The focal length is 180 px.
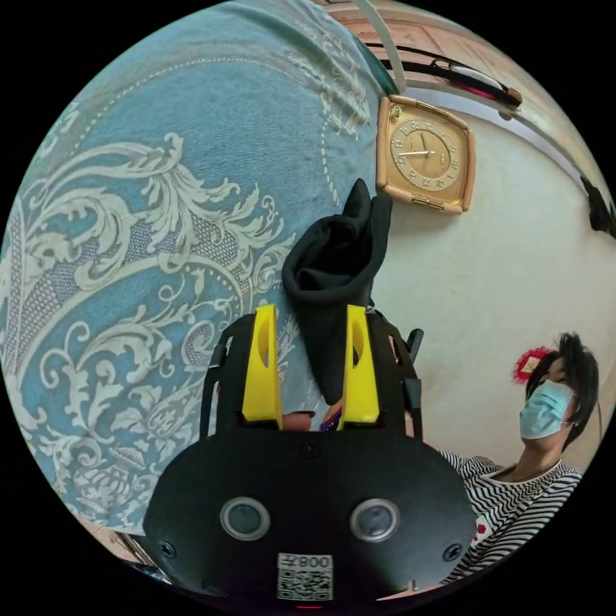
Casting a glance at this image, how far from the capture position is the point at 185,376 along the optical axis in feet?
0.506

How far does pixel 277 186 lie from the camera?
0.187m

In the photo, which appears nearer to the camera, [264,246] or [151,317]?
[151,317]

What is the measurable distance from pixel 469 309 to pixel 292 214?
1.071 meters

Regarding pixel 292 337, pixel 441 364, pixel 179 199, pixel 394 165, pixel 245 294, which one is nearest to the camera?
pixel 179 199

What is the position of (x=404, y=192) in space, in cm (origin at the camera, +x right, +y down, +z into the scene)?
(36.6, -47.9, 55.2)

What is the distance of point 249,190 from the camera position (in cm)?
15.5

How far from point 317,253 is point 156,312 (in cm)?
24.2

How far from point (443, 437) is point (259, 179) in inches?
95.46

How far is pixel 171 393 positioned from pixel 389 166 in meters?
0.886

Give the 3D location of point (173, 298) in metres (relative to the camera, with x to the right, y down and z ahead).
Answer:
(-0.115, -0.014, 0.125)

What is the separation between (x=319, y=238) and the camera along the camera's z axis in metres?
0.280

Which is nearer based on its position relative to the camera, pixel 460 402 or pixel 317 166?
pixel 317 166

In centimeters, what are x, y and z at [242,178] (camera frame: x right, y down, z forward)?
(-6.8, -13.6, 14.2)

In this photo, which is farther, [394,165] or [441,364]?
[441,364]

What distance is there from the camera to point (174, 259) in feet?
0.380

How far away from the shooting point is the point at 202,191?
0.114 metres

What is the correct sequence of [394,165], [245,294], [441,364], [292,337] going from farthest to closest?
1. [441,364]
2. [394,165]
3. [292,337]
4. [245,294]

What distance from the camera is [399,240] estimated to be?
814 mm

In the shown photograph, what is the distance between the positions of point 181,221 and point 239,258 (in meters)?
0.076

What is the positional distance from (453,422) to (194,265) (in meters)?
2.088

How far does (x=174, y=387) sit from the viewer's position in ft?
0.470

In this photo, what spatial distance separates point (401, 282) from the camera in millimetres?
919
